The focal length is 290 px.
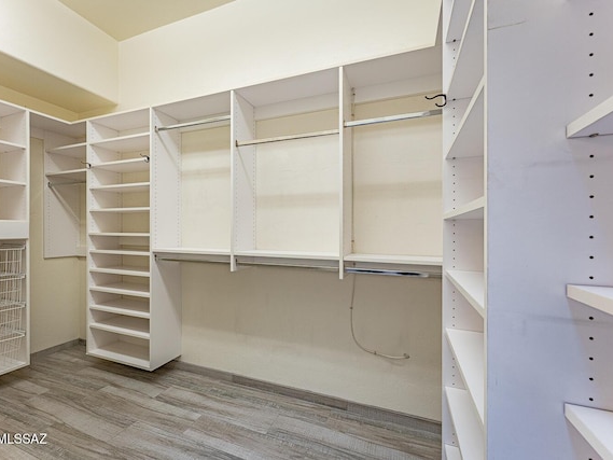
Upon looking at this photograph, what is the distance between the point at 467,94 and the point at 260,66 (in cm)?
160

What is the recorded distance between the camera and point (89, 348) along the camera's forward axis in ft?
8.09

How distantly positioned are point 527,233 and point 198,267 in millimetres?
2389

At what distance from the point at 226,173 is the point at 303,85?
936mm

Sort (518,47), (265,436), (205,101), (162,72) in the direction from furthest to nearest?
(162,72)
(205,101)
(265,436)
(518,47)

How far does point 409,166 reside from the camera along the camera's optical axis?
1895 millimetres

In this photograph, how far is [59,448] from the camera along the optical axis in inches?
64.5

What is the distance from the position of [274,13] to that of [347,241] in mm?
1885

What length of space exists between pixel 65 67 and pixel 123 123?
0.61 m

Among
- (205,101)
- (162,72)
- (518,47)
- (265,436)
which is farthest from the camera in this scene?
(162,72)

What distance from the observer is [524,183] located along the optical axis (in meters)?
0.64

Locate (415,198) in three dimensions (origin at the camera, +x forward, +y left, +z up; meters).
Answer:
(1.89, -0.70, 0.20)

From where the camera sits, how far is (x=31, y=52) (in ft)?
7.17

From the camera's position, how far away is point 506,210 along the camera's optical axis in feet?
2.14

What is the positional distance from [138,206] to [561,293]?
122 inches

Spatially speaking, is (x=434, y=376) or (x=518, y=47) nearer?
(x=518, y=47)

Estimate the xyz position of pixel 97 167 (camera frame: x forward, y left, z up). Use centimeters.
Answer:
(251, 189, 56)

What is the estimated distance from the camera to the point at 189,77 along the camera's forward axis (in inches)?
100

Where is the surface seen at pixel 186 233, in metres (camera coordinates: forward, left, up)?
(2.51, 1.07, -0.03)

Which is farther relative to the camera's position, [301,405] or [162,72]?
[162,72]

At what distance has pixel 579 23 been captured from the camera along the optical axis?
616 millimetres

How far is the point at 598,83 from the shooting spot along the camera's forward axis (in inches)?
23.9

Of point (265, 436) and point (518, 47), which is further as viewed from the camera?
point (265, 436)
